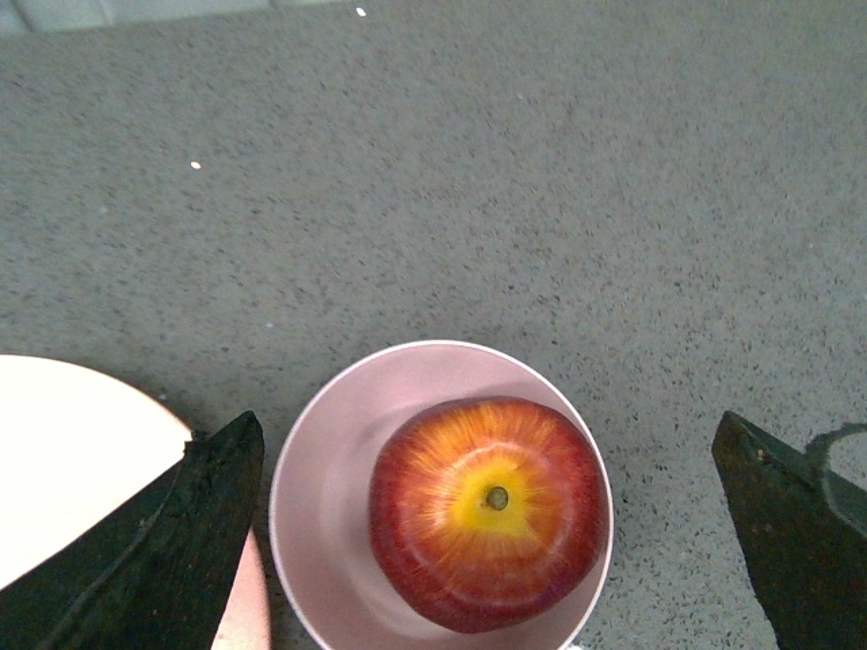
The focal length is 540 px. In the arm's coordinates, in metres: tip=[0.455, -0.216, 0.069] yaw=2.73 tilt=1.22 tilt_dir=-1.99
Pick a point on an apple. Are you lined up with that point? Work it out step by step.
Apple: pixel (489, 486)
Going straight down, the gripper lands at: (452, 571)
Error right in the picture: about 0.012 m
Error up in the picture: about 0.024 m
Picture right, in the arm's axes = (cos(yaw), sin(yaw)) = (cos(2.73), sin(2.73)) = (-0.916, 0.400)
Picture up, in the arm's axes = (-sin(yaw), cos(yaw)) = (-0.400, -0.916)
Move = error right * picture right + error up * picture up = 0.012 * (-0.916, 0.400) + 0.024 * (-0.400, -0.916) = (-0.021, -0.017) m
Target = tip + move = (0.455, -0.216) + (-0.021, -0.017) = (0.434, -0.233) m
Length of the move = sqrt((-0.021)^2 + (-0.017)^2) = 0.027 m
Lined up (within 0.02 m)? 0.027 >= 0.02, so no
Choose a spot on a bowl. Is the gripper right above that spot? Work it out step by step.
Bowl: pixel (342, 595)
Going straight down, the gripper lands at: (452, 571)
Error right in the picture: about -0.038 m
Error up in the picture: about 0.002 m
Picture right, in the arm's axes = (cos(yaw), sin(yaw)) = (cos(2.73), sin(2.73)) = (-0.916, 0.400)
Picture up, in the arm's axes = (-sin(yaw), cos(yaw)) = (-0.400, -0.916)
Move = error right * picture right + error up * picture up = -0.038 * (-0.916, 0.400) + 0.002 * (-0.400, -0.916) = (0.034, -0.017) m
Target = tip + move = (0.455, -0.216) + (0.034, -0.017) = (0.489, -0.233) m
Length of the move = sqrt(0.034^2 + (-0.017)^2) = 0.038 m
Lined up (within 0.02 m)? 0.038 >= 0.02, so no
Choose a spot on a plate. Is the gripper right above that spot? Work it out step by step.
Plate: pixel (86, 439)
Going straight down, the gripper lands at: (452, 571)
Error right in the picture: about -0.159 m
Error up in the picture: about 0.064 m
Picture right, in the arm's axes = (cos(yaw), sin(yaw)) = (cos(2.73), sin(2.73)) = (-0.916, 0.400)
Picture up, in the arm's axes = (-sin(yaw), cos(yaw)) = (-0.400, -0.916)
Move = error right * picture right + error up * picture up = -0.159 * (-0.916, 0.400) + 0.064 * (-0.400, -0.916) = (0.120, -0.122) m
Target = tip + move = (0.455, -0.216) + (0.120, -0.122) = (0.575, -0.338) m
Length of the move = sqrt(0.120^2 + (-0.122)^2) = 0.171 m
Lined up (within 0.02 m)? 0.171 >= 0.02, so no
